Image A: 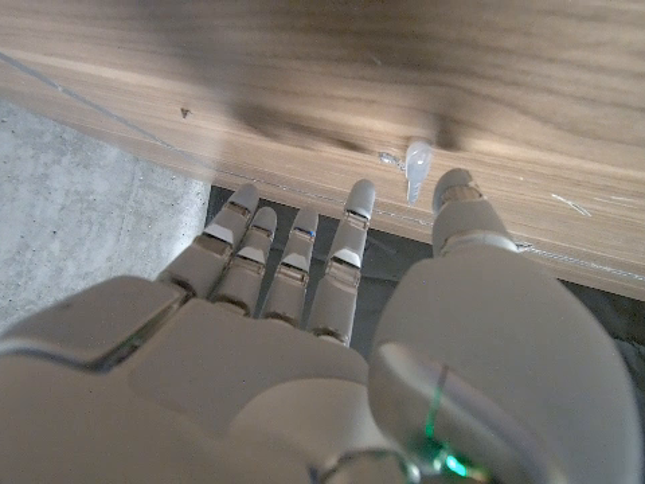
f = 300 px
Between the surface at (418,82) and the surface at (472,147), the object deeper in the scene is the surface at (472,147).
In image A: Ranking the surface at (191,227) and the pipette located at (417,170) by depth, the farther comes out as the surface at (191,227).
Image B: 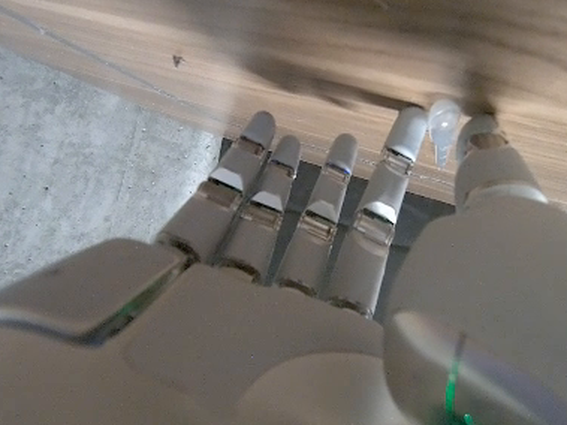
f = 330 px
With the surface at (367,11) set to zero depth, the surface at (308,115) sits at 15.3 centimetres.
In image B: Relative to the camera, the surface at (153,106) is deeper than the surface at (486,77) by 46.8 centimetres.
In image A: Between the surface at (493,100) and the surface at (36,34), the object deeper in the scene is the surface at (36,34).
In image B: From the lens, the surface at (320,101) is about 19.0 centimetres away.
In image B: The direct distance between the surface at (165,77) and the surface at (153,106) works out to 31.5 centimetres.
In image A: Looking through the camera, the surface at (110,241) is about 55.8 centimetres away.
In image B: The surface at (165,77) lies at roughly 27.6 centimetres from the camera.
